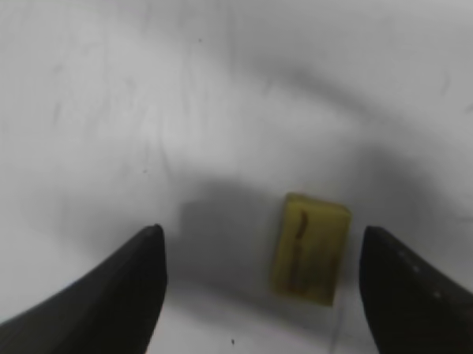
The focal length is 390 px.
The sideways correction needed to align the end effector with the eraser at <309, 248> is 1.7 centimetres right.
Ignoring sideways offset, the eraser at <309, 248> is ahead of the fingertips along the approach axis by 0.8 centimetres.
